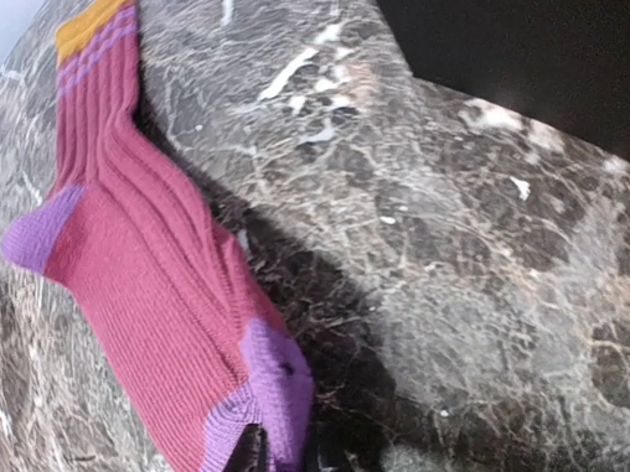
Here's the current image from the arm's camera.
Which of these two is further from the camera: the spot at column 411, row 30, the spot at column 301, row 154?
Answer: the spot at column 301, row 154
If you stretched a string from the spot at column 324, row 42 straight to the spot at column 301, row 154, how long would it be in centimeters?
Answer: roughly 4.4 centimeters
Need depth of the spot at column 123, row 432 from the camera. Use centimeters.
Answer: roughly 13.2 centimeters
